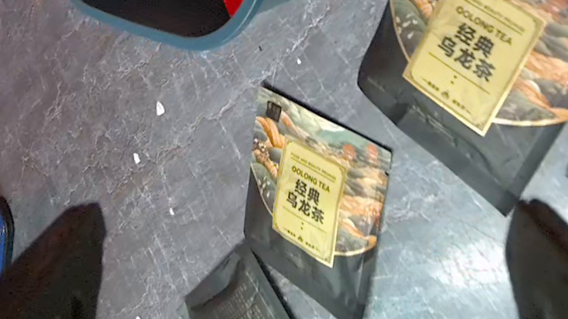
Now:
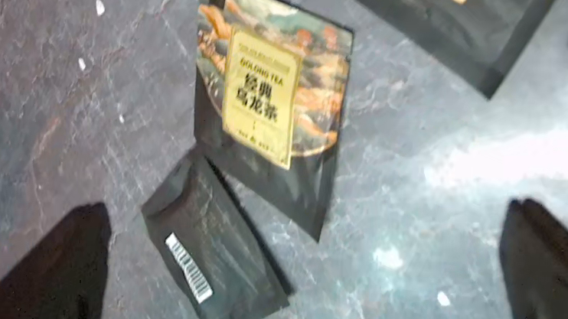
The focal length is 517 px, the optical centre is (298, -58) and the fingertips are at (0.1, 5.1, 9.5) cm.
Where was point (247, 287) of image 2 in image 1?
out of view
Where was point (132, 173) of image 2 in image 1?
[177, 264]
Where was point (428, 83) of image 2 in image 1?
[455, 198]
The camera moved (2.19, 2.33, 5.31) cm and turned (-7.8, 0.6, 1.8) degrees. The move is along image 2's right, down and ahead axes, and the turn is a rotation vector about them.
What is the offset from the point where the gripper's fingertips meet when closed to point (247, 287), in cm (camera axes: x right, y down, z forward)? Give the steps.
Match in image 1: out of view, so can't triangulate
Depth ≈ 25.6 cm
Right of the camera ≈ -2.5 cm
Down from the camera ≈ 16.0 cm
From the fingertips = (right, down, depth) - fingertips = (-2.5, 16.0, 25.6) - (0.1, 5.1, 9.5) = (-2.6, 10.9, 16.1) cm
Between the fingers? no
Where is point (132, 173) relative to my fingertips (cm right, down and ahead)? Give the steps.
Match in image 1: (177, 264)
Lens distortion: small
Corrected for the turn = (177, 264) rotated by (7.8, -0.6, -1.8) degrees = (188, 177)
Parallax in x = 188 - 132 = 56 px
Pixels from centre = 188 - 298 = -110 px
Depth = (focal length * move right - pixels from centre * move ahead) / parallax = (517 * 2.19 - (-110) * 5.31) / 56 = (1132.23 - (-584.1)) / 56 = 1716.33 / 56 = 30.6 cm
Right of the camera ≈ -9.8 cm
Down from the camera ≈ 12.7 cm
From the fingertips = (right, down, depth) - fingertips = (-9.8, 12.7, 30.6) - (0.1, 5.1, 9.5) = (-9.9, 7.6, 21.1) cm
Between the fingers? no
